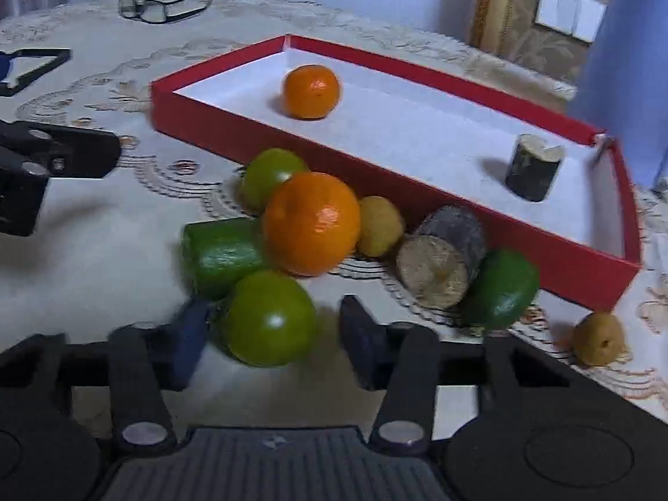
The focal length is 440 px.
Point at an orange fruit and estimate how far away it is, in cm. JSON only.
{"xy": [312, 213], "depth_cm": 17.5}
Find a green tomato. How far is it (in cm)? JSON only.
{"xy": [270, 321], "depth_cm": 13.9}
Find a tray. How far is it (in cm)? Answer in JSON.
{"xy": [419, 136], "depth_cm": 31.2}
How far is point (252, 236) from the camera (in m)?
0.170
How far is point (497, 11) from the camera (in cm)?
73.8
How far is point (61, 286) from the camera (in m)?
0.172
